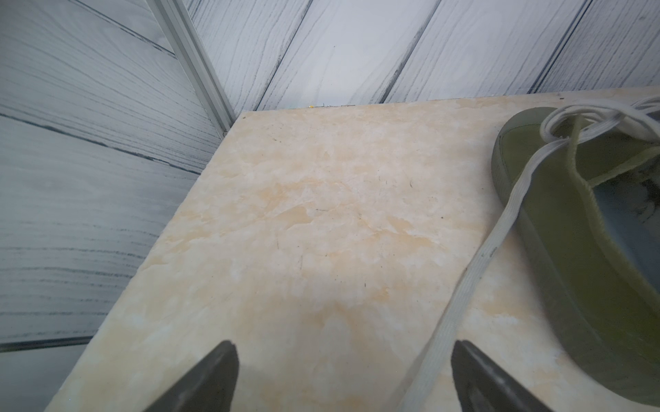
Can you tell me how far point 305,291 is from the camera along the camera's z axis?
7.60 inches

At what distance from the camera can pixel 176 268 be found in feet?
0.720

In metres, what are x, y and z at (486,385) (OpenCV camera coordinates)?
(0.046, 0.048, 0.070)

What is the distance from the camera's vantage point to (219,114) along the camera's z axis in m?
0.414

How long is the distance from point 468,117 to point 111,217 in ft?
1.516

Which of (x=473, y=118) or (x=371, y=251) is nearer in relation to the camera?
(x=371, y=251)

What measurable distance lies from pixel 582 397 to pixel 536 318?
44 mm

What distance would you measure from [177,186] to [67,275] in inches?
6.08

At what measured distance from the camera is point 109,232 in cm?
25.9

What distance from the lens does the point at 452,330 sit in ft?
0.542

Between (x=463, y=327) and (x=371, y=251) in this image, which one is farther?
(x=371, y=251)

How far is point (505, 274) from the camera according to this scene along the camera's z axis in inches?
7.29

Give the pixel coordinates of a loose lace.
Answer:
[474,270]

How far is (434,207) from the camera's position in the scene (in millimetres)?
233

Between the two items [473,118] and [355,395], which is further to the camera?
[473,118]

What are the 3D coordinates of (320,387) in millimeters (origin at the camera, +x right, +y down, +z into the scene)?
(-11, 106, 153)

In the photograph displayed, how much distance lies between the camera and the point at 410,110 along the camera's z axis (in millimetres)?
347

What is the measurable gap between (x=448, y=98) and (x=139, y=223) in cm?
46.1
